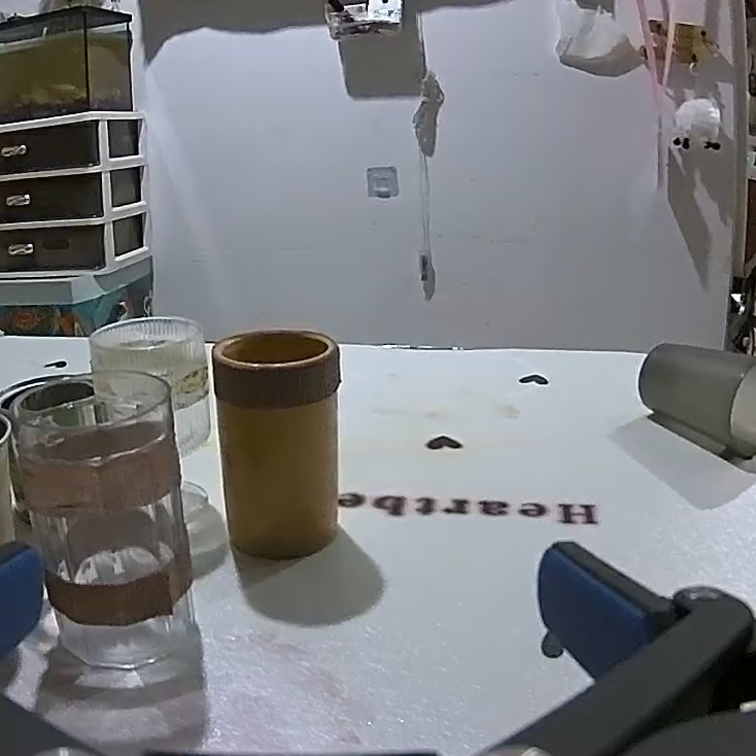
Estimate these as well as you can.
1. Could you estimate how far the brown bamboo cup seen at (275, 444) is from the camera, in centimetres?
41.8
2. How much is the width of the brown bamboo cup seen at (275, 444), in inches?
2.6
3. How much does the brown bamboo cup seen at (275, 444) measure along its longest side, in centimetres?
13.6
